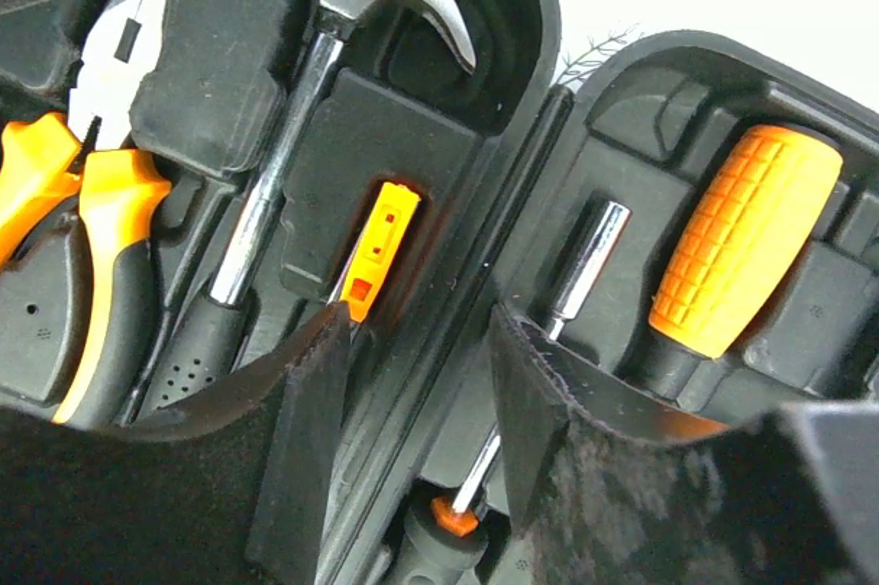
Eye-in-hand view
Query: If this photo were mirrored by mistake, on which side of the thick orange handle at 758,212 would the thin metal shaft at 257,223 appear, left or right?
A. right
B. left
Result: A
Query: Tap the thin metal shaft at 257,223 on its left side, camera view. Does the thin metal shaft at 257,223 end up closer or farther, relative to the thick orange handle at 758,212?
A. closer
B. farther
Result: A
